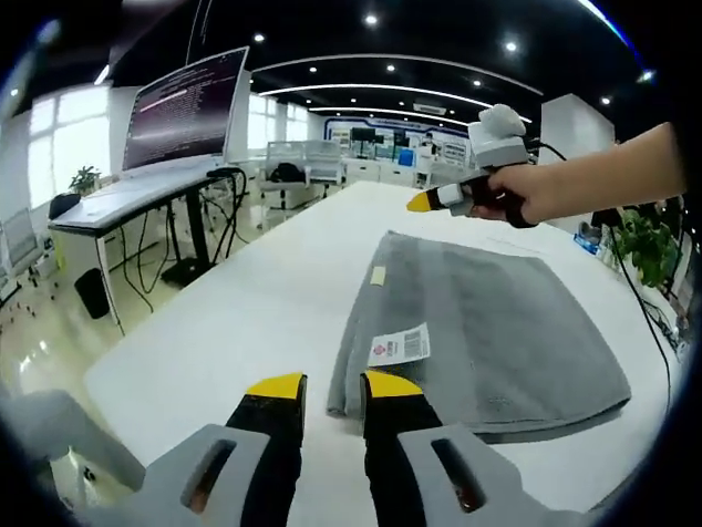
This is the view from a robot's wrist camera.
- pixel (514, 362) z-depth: 16.8 centimeters
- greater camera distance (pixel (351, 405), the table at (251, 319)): The table at (251, 319)
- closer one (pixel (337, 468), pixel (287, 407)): Pixel (287, 407)
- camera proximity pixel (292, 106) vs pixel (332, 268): Pixel (332, 268)
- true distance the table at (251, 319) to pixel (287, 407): 14.5 centimeters
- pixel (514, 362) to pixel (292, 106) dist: 703.4 centimeters
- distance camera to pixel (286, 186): 235.6 centimeters
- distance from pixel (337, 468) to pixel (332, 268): 23.3 centimeters
